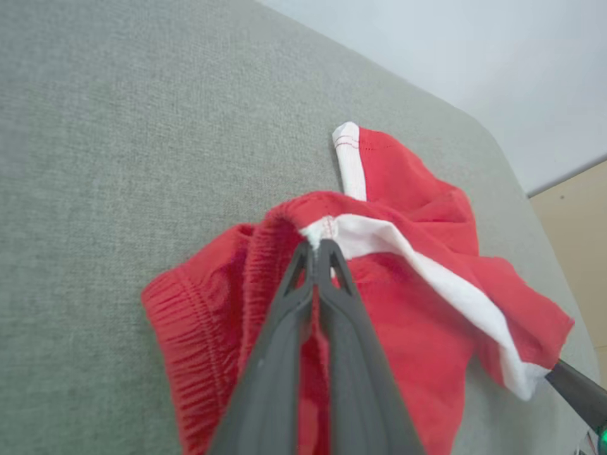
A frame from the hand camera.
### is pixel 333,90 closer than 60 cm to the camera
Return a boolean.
True

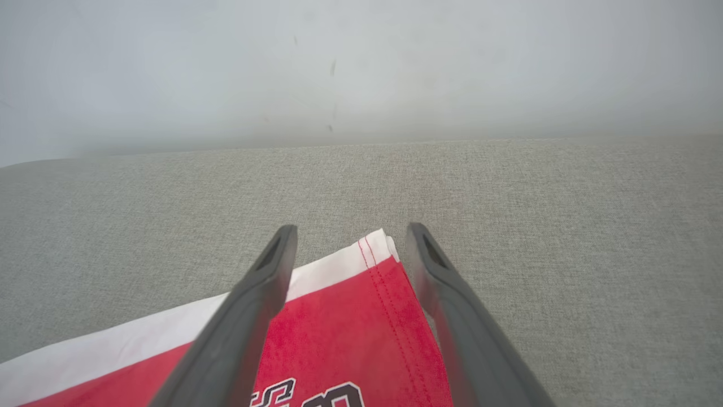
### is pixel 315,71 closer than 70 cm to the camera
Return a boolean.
True

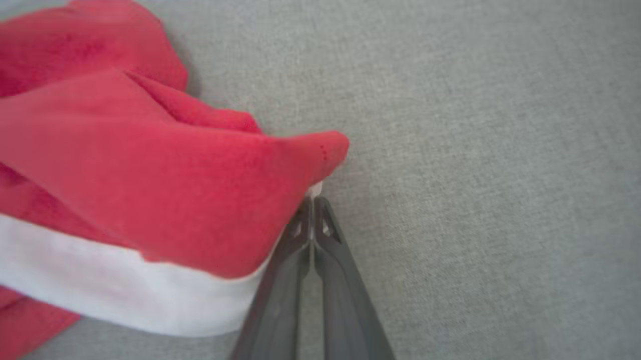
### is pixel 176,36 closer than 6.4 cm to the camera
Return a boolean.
False

